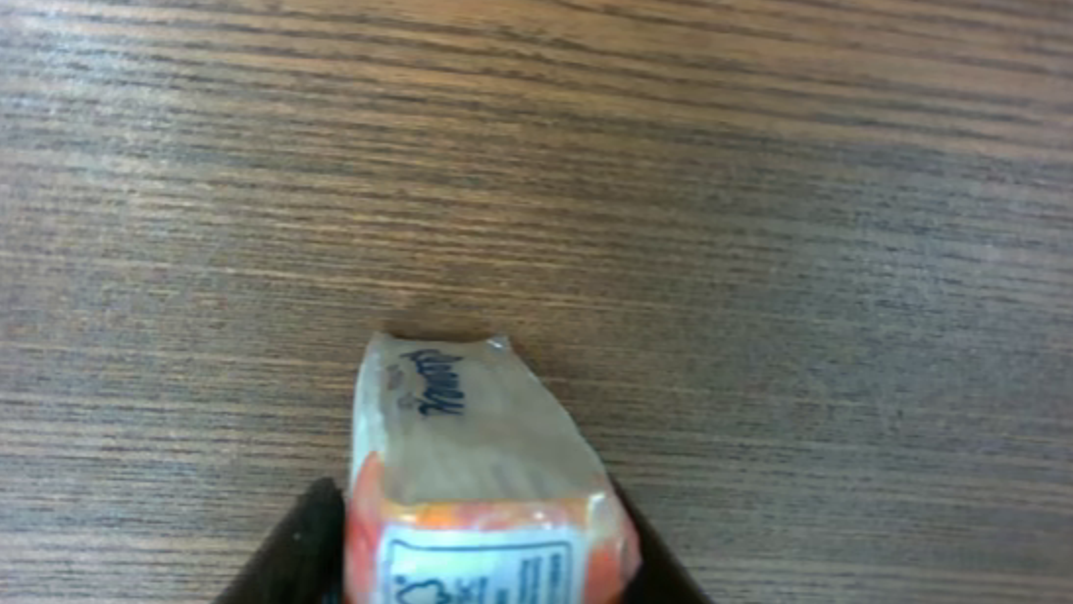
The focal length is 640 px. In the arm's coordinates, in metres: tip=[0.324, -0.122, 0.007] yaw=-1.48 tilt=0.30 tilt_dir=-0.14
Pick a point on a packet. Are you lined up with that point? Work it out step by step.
Packet: pixel (489, 538)
Where the gripper would land: (466, 456)
Gap right in the image ≈ -0.001 m
Gap up in the image ≈ 0.013 m, ignoring height (the point only appears below the landing spot because of the viewpoint)
Image right, in the arm's axes = (cos(yaw), sin(yaw)) = (cos(-1.48), sin(-1.48)) = (0.091, -0.996)
Image up, in the arm's axes = (-sin(yaw), cos(yaw)) = (0.996, 0.091)
Move = gap right × image right + gap up × image up = -0.001 × (0.091, -0.996) + 0.013 × (0.996, 0.091) = (0.013, 0.002) m
New position = tip + move = (0.324, -0.122) + (0.013, 0.002) = (0.337, -0.120) m
Length of the move = √(0.013² + 0.002²) = 0.013 m
Lined up (within 0.02 m)? 0.013 < 0.02, so yes
